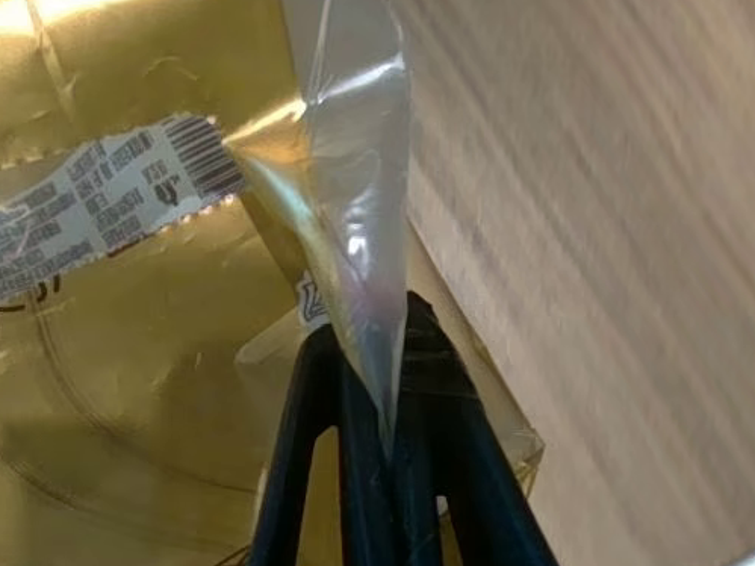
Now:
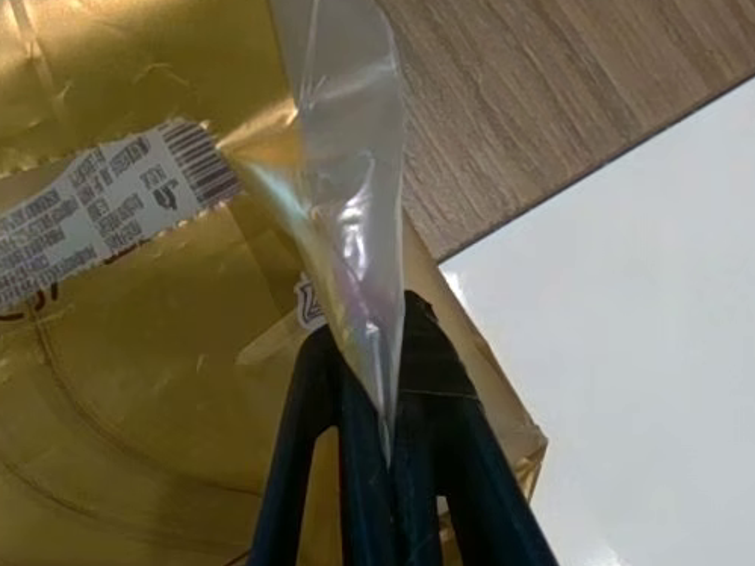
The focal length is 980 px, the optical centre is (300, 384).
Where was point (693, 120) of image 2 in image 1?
out of view
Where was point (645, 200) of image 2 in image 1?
out of view
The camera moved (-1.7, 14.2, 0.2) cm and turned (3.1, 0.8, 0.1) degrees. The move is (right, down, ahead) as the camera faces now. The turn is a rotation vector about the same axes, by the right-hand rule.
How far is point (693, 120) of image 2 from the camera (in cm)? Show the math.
Same point in image 1: out of view, so can't triangulate
Estimated depth ≈ 25.9 cm
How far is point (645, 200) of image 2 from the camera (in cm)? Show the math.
Same point in image 1: out of view, so can't triangulate
Estimated depth ≈ 25.8 cm
